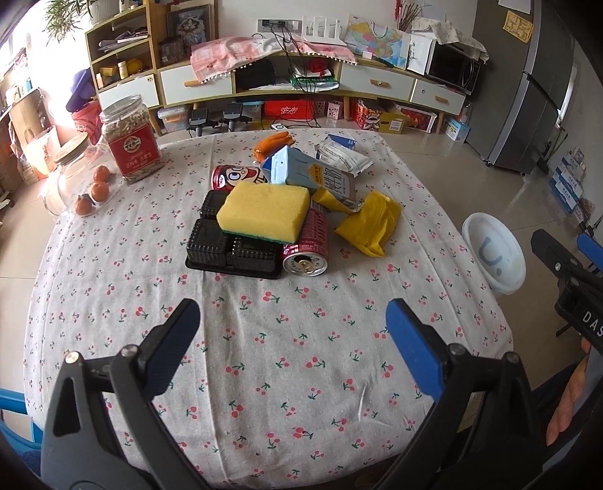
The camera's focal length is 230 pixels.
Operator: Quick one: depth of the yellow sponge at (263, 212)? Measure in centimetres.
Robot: 22.8 cm
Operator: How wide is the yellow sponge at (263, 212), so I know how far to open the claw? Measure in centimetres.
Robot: 8.7 cm
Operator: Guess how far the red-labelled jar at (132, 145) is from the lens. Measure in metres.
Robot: 0.308 m
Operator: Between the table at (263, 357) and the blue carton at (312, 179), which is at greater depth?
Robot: The blue carton
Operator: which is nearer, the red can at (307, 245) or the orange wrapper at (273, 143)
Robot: The red can
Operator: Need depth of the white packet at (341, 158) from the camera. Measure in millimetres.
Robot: 359 mm
